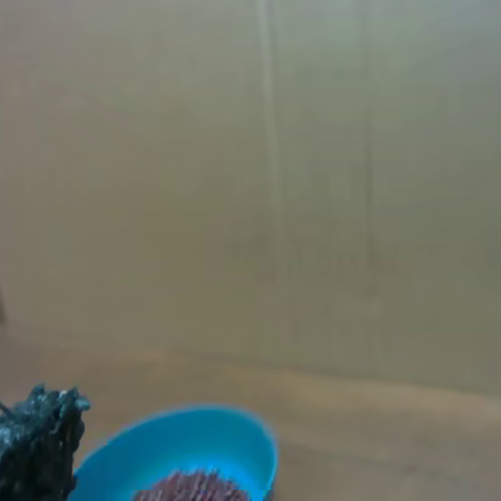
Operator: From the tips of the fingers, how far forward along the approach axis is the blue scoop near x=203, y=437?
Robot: Roughly 24.5 cm.
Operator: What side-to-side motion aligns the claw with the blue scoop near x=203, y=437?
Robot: 9.8 cm to the left.
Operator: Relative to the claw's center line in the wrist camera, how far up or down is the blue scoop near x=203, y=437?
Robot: 27.3 cm down.
